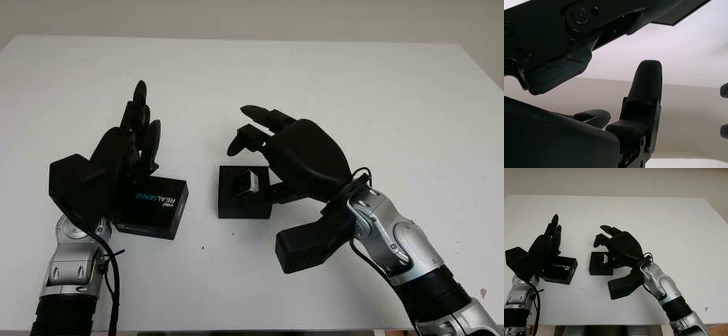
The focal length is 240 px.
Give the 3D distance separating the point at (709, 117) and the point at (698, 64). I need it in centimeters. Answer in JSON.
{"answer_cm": 52.5}
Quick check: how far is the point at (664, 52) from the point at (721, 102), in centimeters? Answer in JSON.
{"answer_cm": 63.3}
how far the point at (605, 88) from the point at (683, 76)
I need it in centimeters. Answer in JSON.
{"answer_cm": 27.4}
